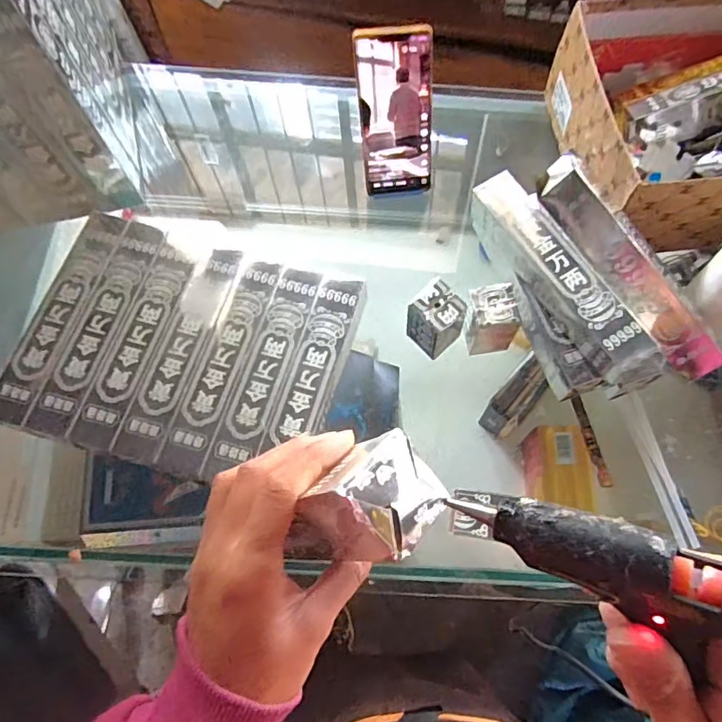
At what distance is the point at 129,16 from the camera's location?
1520mm

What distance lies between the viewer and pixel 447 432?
766 mm

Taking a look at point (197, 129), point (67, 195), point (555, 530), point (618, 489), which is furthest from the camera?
point (197, 129)

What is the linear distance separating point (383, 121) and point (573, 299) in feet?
0.878

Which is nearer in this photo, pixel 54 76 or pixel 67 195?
pixel 54 76

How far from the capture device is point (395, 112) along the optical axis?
0.551m

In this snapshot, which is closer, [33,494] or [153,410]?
[153,410]

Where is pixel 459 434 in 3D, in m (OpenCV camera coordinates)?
(0.151, 0.115, 0.756)

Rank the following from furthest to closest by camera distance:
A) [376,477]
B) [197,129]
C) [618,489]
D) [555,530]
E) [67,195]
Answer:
[197,129]
[618,489]
[67,195]
[376,477]
[555,530]

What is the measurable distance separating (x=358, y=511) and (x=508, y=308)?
12.92 inches

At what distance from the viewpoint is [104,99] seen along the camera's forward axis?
0.581m

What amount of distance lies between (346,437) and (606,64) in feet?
1.955

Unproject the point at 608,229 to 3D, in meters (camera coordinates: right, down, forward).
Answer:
(0.232, -0.118, 0.475)

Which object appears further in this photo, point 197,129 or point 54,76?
point 197,129

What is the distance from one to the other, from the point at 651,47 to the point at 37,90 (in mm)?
621

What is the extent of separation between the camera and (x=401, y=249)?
2.788 ft

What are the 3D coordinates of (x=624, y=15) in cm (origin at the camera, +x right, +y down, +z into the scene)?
(28.4, -36.1, 57.0)

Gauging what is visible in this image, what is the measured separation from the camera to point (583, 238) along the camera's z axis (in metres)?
0.486

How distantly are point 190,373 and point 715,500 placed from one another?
0.735 metres

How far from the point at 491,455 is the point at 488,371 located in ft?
0.405

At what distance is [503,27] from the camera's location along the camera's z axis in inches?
53.20

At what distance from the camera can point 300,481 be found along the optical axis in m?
0.234

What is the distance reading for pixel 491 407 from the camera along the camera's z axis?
2.234 ft
